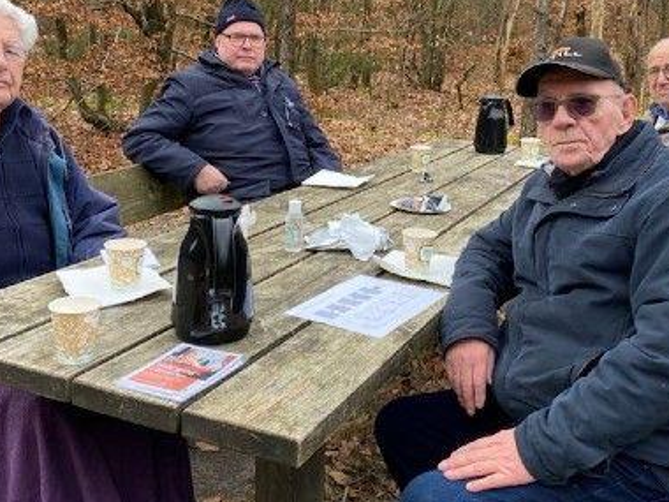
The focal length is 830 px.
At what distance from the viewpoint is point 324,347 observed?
2.15 meters

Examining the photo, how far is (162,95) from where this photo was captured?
4421mm

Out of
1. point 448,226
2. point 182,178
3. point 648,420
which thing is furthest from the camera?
point 182,178

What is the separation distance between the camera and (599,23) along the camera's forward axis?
45.3 feet

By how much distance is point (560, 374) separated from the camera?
205 cm

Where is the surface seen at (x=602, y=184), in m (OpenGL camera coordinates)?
(0.68, 0.17, -2.07)

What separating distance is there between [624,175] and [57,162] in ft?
6.59

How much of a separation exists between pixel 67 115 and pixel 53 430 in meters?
8.96

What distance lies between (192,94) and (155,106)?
0.20m

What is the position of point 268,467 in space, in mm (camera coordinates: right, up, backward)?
(-215, -711, -2738)

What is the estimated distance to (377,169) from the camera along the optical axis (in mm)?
4678

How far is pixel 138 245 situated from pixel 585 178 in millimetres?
1286

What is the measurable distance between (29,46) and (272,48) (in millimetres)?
12423

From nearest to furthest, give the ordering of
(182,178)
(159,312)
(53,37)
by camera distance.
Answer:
(159,312)
(182,178)
(53,37)

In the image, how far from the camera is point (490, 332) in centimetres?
238

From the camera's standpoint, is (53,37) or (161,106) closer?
(161,106)

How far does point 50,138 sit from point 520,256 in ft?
5.92

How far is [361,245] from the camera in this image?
2943 millimetres

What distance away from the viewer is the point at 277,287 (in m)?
2.61

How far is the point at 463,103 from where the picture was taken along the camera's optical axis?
16.4 m

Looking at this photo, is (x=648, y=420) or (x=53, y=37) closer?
(x=648, y=420)

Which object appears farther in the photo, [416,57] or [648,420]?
[416,57]

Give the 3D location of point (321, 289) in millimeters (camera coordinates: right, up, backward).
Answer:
(-40, -121, -2602)
